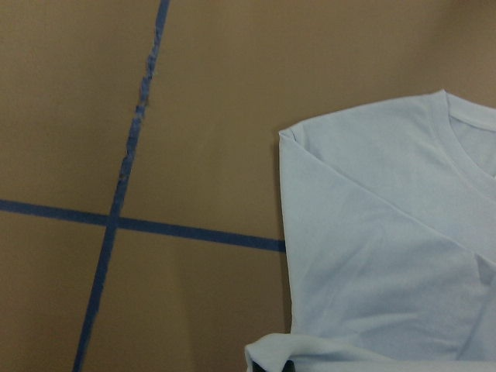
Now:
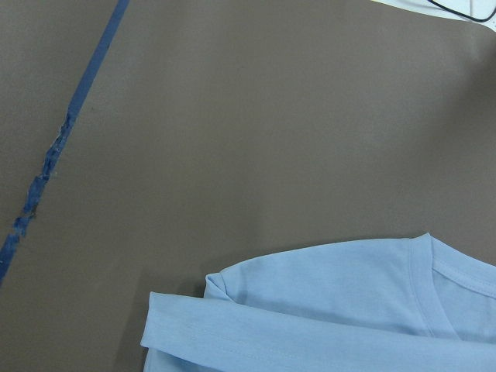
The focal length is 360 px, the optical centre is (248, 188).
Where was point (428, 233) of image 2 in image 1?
[443, 90]
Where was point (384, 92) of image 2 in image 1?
out of view
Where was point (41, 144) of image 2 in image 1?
[141, 53]
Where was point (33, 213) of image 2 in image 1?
[147, 102]
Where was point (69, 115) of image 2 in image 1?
[157, 30]
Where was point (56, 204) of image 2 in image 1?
[161, 94]
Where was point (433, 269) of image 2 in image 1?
[449, 115]
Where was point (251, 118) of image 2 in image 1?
[296, 18]
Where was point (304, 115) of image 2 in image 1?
[337, 12]
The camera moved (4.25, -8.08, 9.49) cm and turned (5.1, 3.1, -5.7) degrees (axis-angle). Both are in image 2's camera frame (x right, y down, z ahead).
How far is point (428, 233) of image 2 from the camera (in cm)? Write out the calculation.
Match in image 1: (443, 90)
Lens distortion: small
With the camera's turn undone = (443, 90) rotated by (-5.1, -3.1, 5.7) degrees = (422, 144)
Parallax in y = 144 - 233 = -89 px
Pixels from centre = 144 - 188 = -44 px
Depth = (focal length × move down - pixels from centre × move ahead) / parallax = (360 × (-8.08) - (-44) × 9.49) / (-89) = (-2908.8 - (-417.56)) / (-89) = -2491.24 / (-89) = 28.0 cm
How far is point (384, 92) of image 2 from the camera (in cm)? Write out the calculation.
Match in image 1: out of view, so can't triangulate
Estimated depth ≈ 32.4 cm
